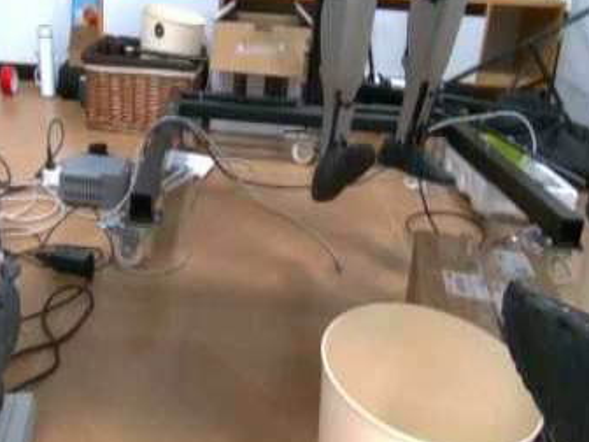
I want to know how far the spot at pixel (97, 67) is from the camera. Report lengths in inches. approx. 77.5 in
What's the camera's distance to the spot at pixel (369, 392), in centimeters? approx. 71.3 cm
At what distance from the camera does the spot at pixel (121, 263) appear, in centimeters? approx. 126.7 cm
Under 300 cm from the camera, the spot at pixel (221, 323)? yes
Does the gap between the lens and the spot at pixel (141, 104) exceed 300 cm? no
